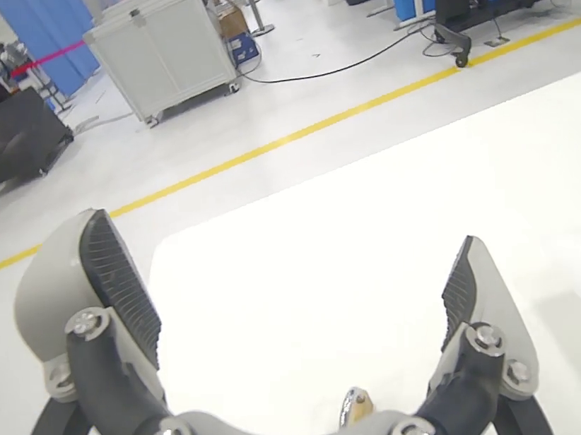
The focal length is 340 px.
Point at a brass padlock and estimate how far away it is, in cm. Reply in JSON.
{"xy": [356, 402], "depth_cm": 25.7}
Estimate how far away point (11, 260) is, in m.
2.164
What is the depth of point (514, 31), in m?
2.128
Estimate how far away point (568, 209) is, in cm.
34.2
